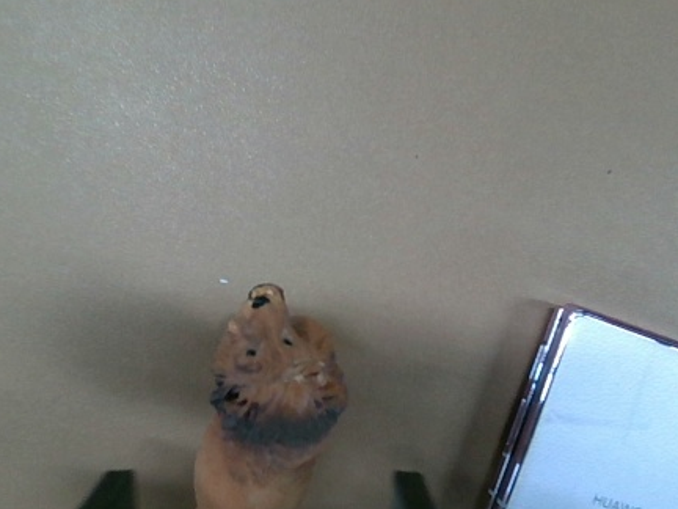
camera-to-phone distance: 8 inches.
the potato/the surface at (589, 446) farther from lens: Not visible.
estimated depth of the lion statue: 6 inches.
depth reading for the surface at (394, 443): 8 inches.
